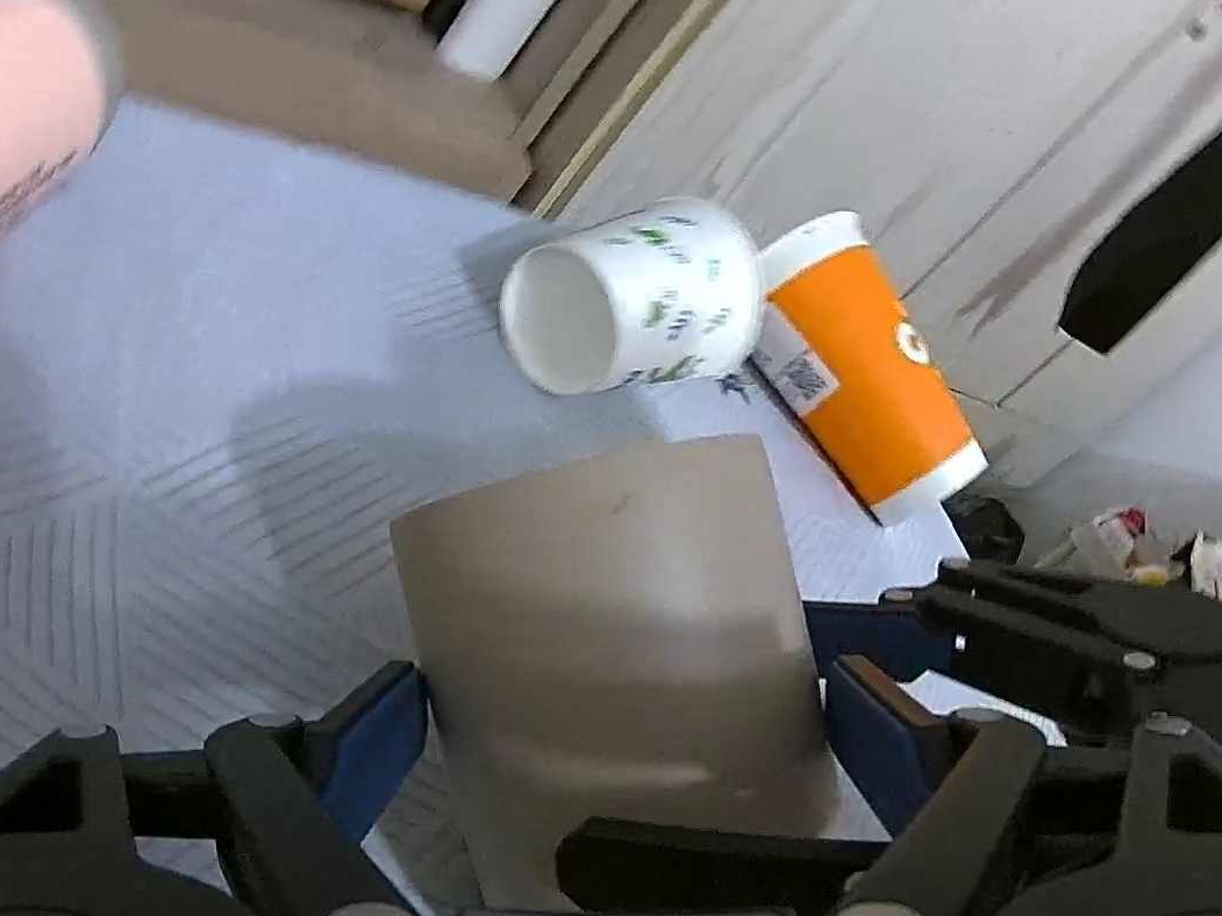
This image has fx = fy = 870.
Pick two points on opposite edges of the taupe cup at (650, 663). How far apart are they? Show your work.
True size: about 6.4 cm
Endpoints: (434, 717), (804, 626)
Apparent size = sqrt((804 - 434)^2 + (717 - 626)^2) = 381 px
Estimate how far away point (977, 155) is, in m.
0.700
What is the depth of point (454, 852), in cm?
18.0
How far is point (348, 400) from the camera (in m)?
0.245
